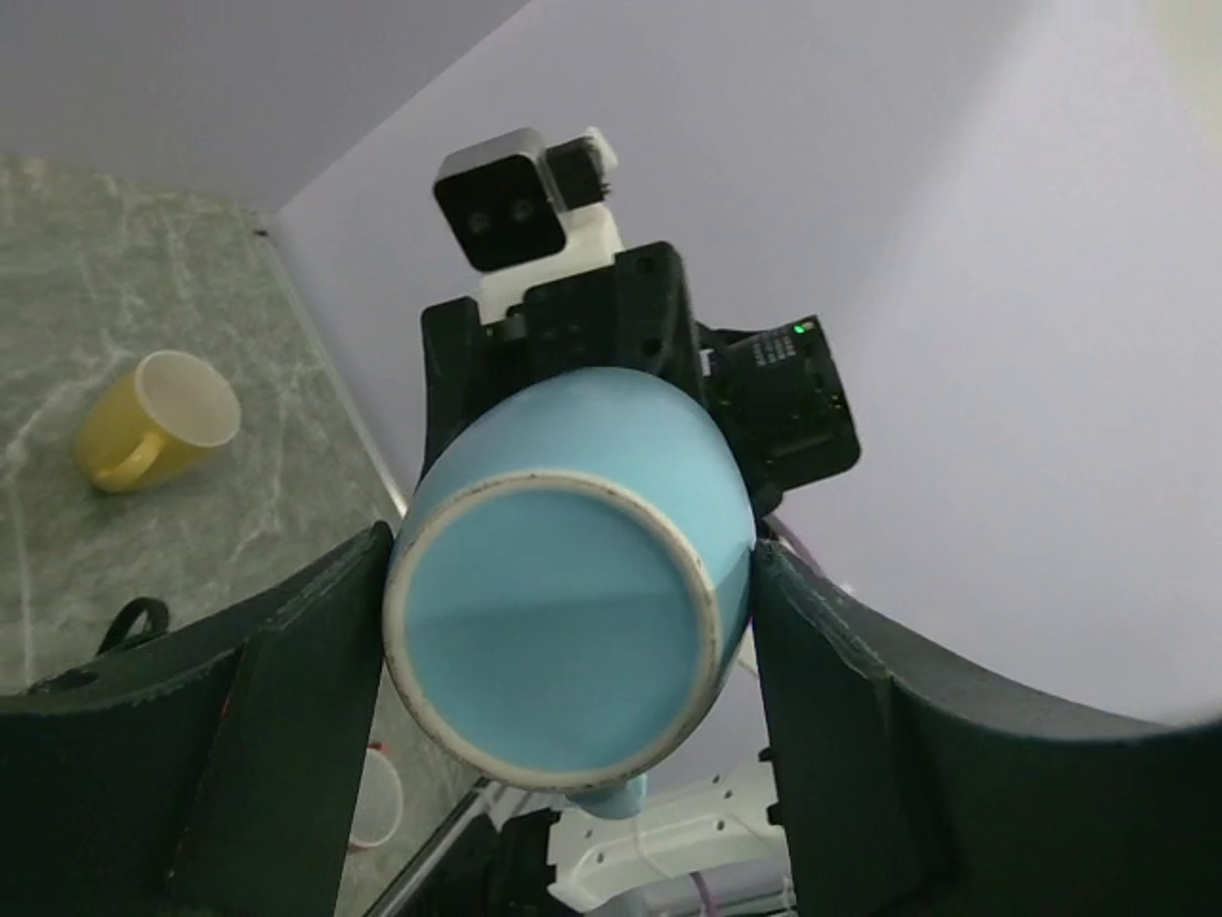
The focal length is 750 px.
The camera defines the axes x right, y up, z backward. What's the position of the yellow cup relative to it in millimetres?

-309, 20, -515

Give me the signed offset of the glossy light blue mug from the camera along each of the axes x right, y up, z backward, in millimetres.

-7, -24, -121

